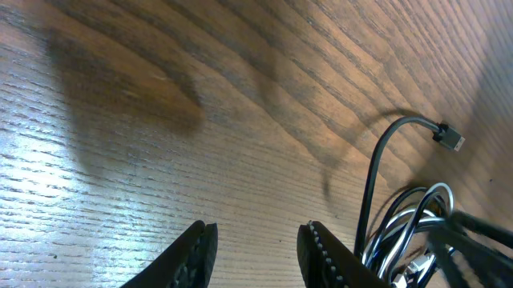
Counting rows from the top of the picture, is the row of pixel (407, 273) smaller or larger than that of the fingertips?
larger
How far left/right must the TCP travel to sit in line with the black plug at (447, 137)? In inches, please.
6.2 in right
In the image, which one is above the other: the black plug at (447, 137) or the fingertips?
the black plug at (447, 137)
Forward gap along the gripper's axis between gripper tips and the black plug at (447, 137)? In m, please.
approximately 0.125 m
